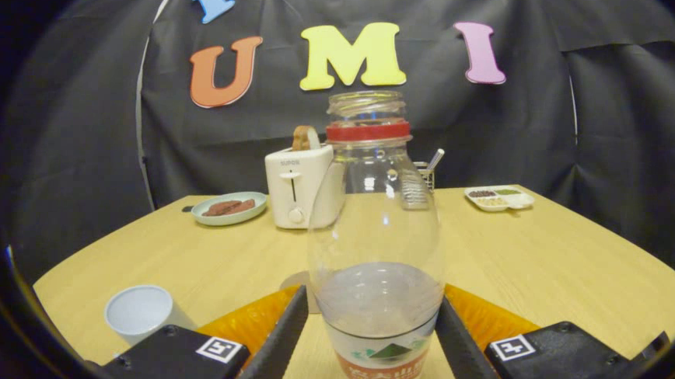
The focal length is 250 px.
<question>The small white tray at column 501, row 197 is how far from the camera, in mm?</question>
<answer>463 mm.</answer>
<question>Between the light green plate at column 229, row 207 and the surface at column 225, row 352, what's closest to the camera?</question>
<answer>The surface at column 225, row 352 is nearer the lens.</answer>
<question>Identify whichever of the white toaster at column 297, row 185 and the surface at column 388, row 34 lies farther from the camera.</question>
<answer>the surface at column 388, row 34</answer>
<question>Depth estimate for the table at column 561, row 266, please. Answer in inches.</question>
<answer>9 in from the camera.</answer>
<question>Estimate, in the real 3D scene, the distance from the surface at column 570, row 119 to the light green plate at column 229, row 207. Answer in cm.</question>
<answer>The distance is about 117 cm.</answer>
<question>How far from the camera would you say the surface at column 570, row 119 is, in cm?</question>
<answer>Estimated at 62 cm.</answer>
